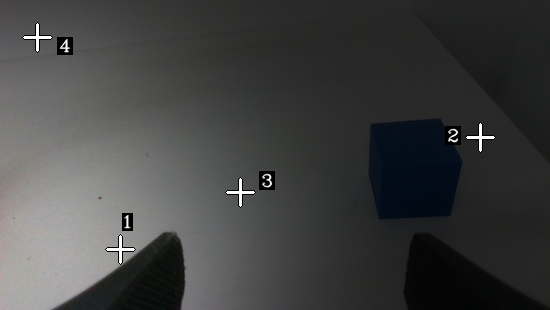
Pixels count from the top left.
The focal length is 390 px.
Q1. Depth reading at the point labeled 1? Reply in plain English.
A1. Roughly 29.4cm.

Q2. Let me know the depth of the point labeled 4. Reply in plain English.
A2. That's 61.1cm.

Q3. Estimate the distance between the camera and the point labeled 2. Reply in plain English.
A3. 34.5cm from the camera.

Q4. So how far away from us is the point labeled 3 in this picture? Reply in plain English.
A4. Close to 32.6cm.

